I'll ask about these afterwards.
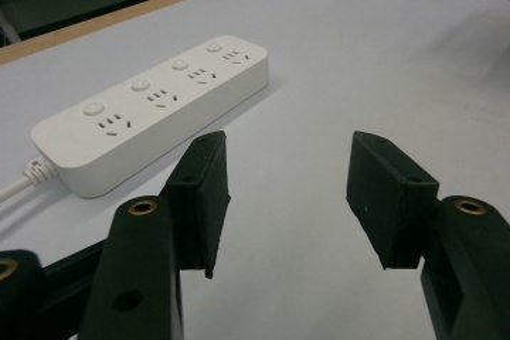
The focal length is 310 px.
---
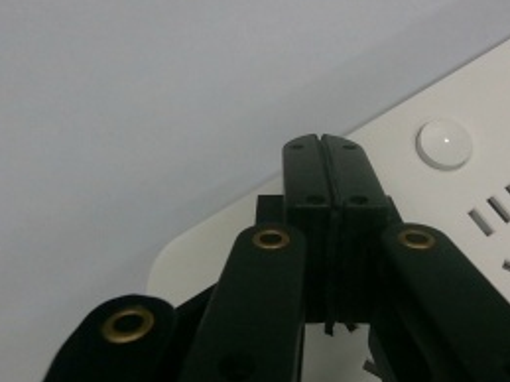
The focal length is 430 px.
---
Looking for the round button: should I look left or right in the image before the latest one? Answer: Left.
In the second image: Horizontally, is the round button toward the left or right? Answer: Right.
